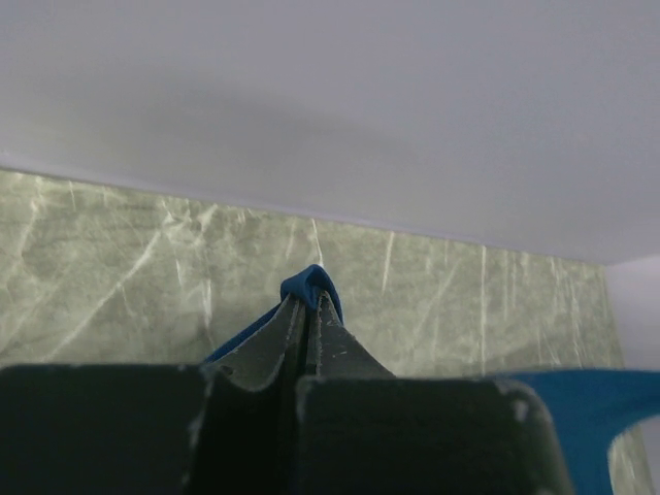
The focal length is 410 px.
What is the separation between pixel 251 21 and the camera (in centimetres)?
15.4

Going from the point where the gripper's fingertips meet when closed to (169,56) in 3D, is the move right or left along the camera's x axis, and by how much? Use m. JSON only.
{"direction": "left", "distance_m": 0.061}

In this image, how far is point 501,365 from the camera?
1.459 feet

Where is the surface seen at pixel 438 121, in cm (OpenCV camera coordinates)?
(6.3, -7.3, 22.9)

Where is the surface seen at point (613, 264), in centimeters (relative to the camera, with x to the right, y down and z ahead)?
(48.0, 2.4, 67.3)

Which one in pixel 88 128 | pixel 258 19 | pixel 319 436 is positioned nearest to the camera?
pixel 319 436

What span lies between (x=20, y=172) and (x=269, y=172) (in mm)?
147

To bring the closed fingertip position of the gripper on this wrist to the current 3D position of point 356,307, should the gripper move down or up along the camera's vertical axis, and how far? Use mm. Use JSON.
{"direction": "down", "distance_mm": 32}

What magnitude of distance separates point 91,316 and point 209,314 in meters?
0.071

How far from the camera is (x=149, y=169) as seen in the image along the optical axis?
0.260 meters

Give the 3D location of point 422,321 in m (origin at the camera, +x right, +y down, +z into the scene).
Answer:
(0.091, 0.069, 0.390)

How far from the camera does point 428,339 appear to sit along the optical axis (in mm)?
389

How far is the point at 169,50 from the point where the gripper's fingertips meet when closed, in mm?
119

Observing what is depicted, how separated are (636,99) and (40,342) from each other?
35.2 centimetres

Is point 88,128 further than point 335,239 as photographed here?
No

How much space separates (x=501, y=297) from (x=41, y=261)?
17.62 inches

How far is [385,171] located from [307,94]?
10.4cm

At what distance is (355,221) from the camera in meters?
0.372

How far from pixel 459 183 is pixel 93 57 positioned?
25.0 cm

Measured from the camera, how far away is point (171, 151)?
24.1 cm

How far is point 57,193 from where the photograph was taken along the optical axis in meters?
0.240

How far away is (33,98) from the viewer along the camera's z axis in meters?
0.188

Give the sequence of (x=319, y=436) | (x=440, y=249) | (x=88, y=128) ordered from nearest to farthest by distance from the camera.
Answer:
(x=319, y=436) → (x=88, y=128) → (x=440, y=249)

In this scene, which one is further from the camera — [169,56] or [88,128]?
[88,128]

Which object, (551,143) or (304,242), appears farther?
(304,242)

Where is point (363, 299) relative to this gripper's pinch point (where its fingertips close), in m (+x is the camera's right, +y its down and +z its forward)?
(0.037, 0.026, 0.206)

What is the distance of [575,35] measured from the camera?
0.558ft
